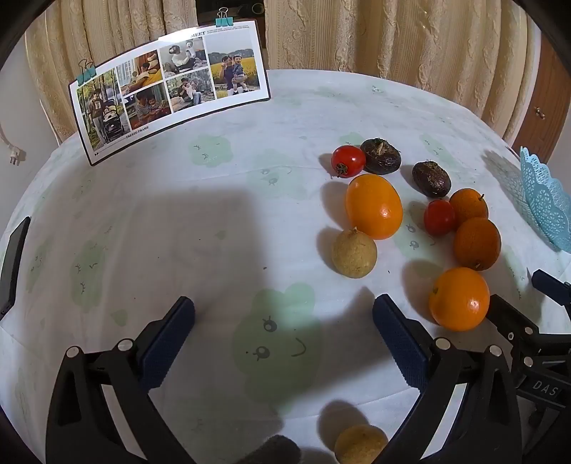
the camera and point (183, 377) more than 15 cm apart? no
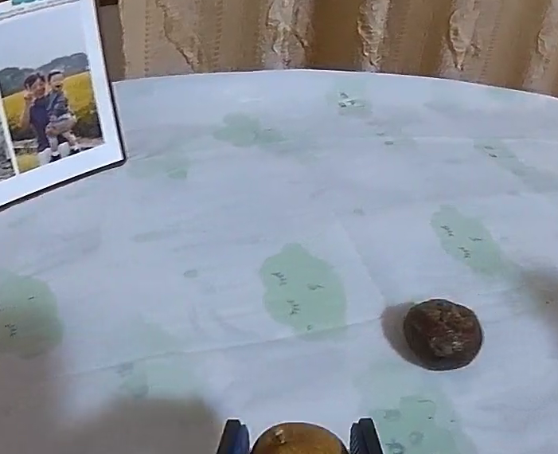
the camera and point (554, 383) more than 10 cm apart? yes
